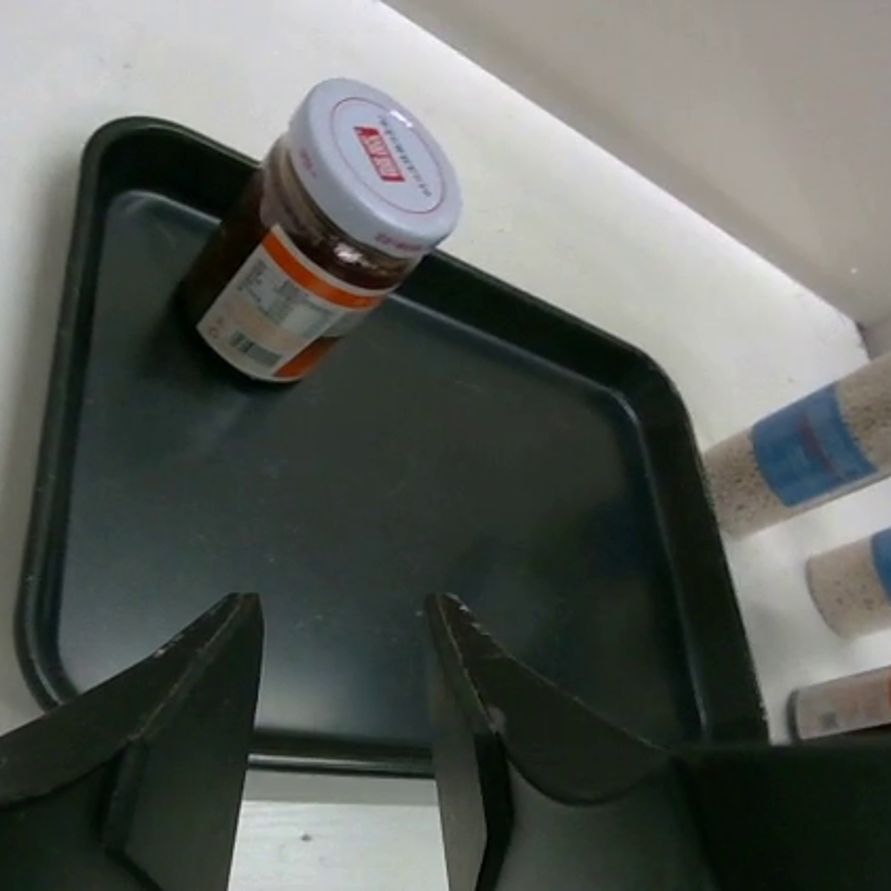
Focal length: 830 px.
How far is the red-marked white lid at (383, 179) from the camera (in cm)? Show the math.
Actual size ≈ 5.7 cm
Opposite edges: (306, 101), (442, 238)
Apparent size = sqrt((442 - 306)^2 + (238 - 101)^2) = 193 px
Distance from the camera = focal length * actual size / apparent size = 830 * 5.7 / 193 = 24.5 cm
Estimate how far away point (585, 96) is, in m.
0.596
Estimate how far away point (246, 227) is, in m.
0.273
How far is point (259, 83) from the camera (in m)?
0.396
